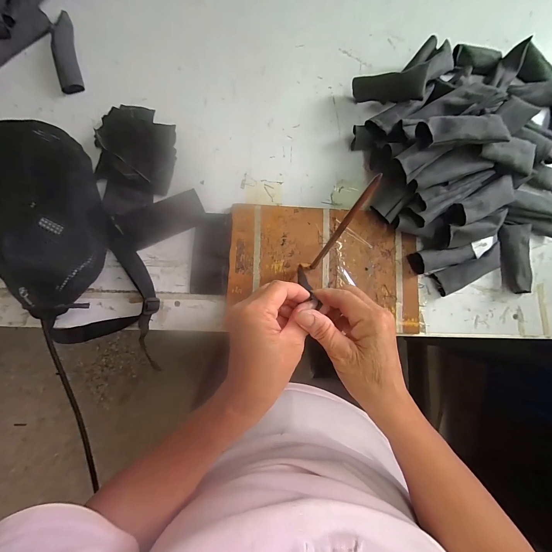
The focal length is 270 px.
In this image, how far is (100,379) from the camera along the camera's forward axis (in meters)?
1.077

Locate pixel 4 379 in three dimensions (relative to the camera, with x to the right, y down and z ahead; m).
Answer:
(-1.081, 0.411, 1.088)

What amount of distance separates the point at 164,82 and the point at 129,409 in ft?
3.707

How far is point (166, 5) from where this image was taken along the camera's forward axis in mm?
474

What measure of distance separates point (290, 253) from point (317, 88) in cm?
28.8

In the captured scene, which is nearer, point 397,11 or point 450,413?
point 397,11

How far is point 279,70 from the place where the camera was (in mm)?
455

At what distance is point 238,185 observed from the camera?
41.9 centimetres

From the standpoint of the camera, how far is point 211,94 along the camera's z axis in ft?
1.450

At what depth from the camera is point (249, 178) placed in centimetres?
42.1

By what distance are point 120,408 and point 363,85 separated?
4.171 ft

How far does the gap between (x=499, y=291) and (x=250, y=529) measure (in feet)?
1.456

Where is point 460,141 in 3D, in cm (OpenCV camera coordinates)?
(22.3, -16.2, 33.1)

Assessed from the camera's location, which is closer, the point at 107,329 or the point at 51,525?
the point at 51,525

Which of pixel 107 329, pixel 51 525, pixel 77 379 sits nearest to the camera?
pixel 51 525

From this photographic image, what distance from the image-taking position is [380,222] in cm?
40.7

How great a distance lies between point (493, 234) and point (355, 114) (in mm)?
284

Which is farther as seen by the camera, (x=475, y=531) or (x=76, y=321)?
(x=76, y=321)

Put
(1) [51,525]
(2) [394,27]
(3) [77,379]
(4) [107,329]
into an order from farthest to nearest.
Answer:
(3) [77,379] > (2) [394,27] > (4) [107,329] > (1) [51,525]

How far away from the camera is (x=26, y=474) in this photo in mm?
1013

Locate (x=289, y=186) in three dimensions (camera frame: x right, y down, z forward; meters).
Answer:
(0.021, -0.137, 0.421)

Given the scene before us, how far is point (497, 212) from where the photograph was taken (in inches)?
15.12

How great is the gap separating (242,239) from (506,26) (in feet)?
2.049
